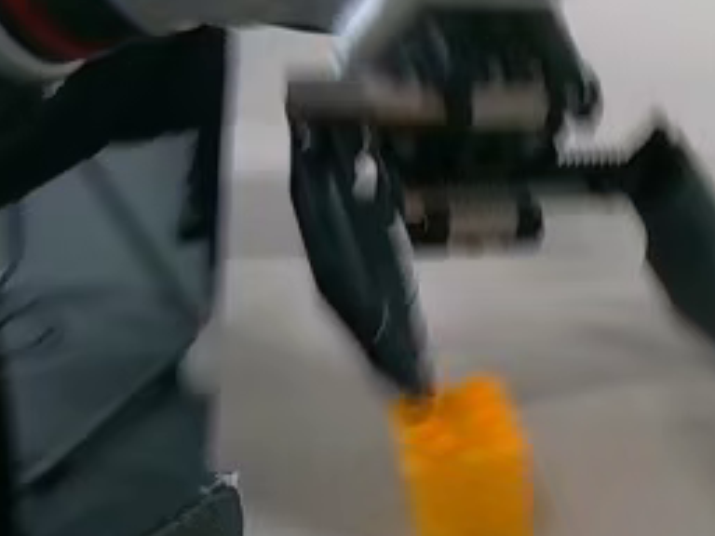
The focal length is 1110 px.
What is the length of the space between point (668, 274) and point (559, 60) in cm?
7.1

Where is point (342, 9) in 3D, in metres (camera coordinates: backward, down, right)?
(-0.336, -0.075, -0.004)

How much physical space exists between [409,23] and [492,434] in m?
0.102

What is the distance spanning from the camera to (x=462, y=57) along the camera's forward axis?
0.915 feet

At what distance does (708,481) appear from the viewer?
297 mm

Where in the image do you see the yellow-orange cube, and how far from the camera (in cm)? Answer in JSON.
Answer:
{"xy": [465, 470], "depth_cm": 26.7}

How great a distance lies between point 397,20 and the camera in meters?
0.277

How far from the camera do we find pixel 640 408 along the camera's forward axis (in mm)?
326

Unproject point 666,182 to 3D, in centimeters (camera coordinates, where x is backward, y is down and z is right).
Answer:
(-31.2, -2.5, 8.8)

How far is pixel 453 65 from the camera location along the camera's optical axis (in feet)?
0.917

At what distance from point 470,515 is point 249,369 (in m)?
0.117

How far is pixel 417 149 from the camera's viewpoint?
296 millimetres

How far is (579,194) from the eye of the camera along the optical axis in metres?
0.317

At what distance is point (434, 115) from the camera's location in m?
0.289
